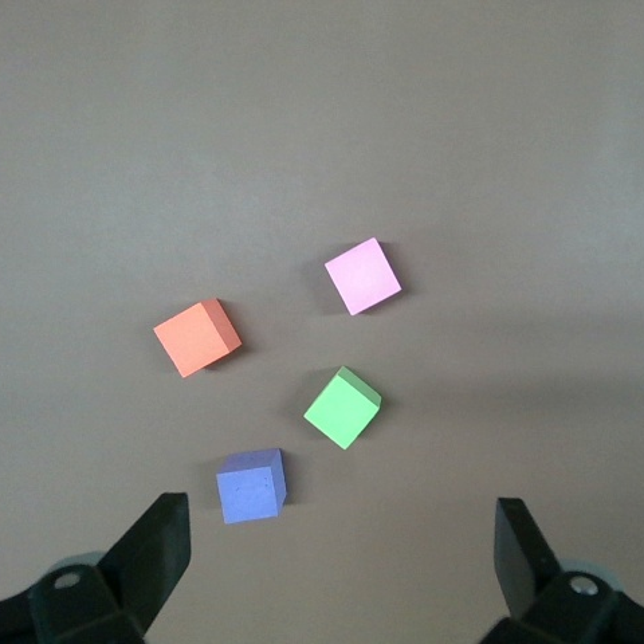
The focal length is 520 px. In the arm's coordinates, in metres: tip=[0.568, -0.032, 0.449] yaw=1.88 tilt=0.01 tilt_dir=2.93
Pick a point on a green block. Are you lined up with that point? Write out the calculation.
Green block: pixel (346, 405)
Spot straight below the gripper: (366, 349)
Gap right in the image ≈ -0.022 m
Gap up in the image ≈ -0.055 m
Image right, in the arm's axes = (cos(yaw), sin(yaw)) = (cos(1.88), sin(1.88)) = (-0.304, 0.953)
Image up, in the arm's axes = (-sin(yaw), cos(yaw)) = (-0.953, -0.304)
Move = gap right · image right + gap up · image up = -0.022 · (-0.304, 0.953) + (-0.055) · (-0.953, -0.304) = (0.059, -0.004) m
Goal = tip + move = (0.568, -0.032) + (0.059, -0.004) = (0.627, -0.036) m
Distance to move = √(0.059² + (-0.004)²) = 0.059 m
Lined up (within 0.02 m)? 0.059 ≥ 0.02, so no
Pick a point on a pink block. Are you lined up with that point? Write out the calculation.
Pink block: pixel (361, 271)
Spot straight below the gripper: (366, 349)
Gap right in the image ≈ -0.003 m
Gap up in the image ≈ 0.090 m
Image right, in the arm's axes = (cos(yaw), sin(yaw)) = (cos(1.88), sin(1.88)) = (-0.304, 0.953)
Image up, in the arm's axes = (-sin(yaw), cos(yaw)) = (-0.953, -0.304)
Move = gap right · image right + gap up · image up = -0.003 · (-0.304, 0.953) + 0.090 · (-0.953, -0.304) = (-0.085, -0.030) m
Goal = tip + move = (0.568, -0.032) + (-0.085, -0.030) = (0.483, -0.062) m
Distance to move = √((-0.085)² + (-0.030)²) = 0.090 m
Lined up (within 0.02 m)? 0.090 ≥ 0.02, so no
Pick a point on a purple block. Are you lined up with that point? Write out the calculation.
Purple block: pixel (251, 476)
Spot straight below the gripper: (366, 349)
Gap right in the image ≈ -0.129 m
Gap up in the image ≈ -0.134 m
Image right, in the arm's axes = (cos(yaw), sin(yaw)) = (cos(1.88), sin(1.88)) = (-0.304, 0.953)
Image up, in the arm's axes = (-sin(yaw), cos(yaw)) = (-0.953, -0.304)
Move = gap right · image right + gap up · image up = -0.129 · (-0.304, 0.953) + (-0.134) · (-0.953, -0.304) = (0.167, -0.082) m
Goal = tip + move = (0.568, -0.032) + (0.167, -0.082) = (0.735, -0.114) m
Distance to move = √(0.167² + (-0.082)²) = 0.186 m
Lined up (within 0.02 m)? 0.186 ≥ 0.02, so no
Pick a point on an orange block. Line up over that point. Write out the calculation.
Orange block: pixel (200, 336)
Spot straight below the gripper: (366, 349)
Gap right in the image ≈ -0.177 m
Gap up in the image ≈ 0.025 m
Image right, in the arm's axes = (cos(yaw), sin(yaw)) = (cos(1.88), sin(1.88)) = (-0.304, 0.953)
Image up, in the arm's axes = (-sin(yaw), cos(yaw)) = (-0.953, -0.304)
Move = gap right · image right + gap up · image up = -0.177 · (-0.304, 0.953) + 0.025 · (-0.953, -0.304) = (0.030, -0.176) m
Goal = tip + move = (0.568, -0.032) + (0.030, -0.176) = (0.598, -0.208) m
Distance to move = √(0.030² + (-0.176)²) = 0.179 m
Already lined up (within 0.02 m)? 0.179 ≥ 0.02, so no
